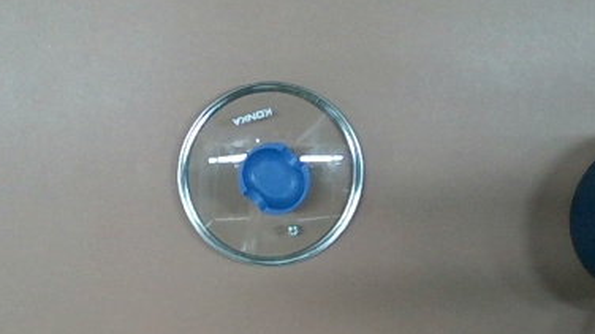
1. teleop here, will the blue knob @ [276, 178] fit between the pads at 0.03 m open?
Nope.
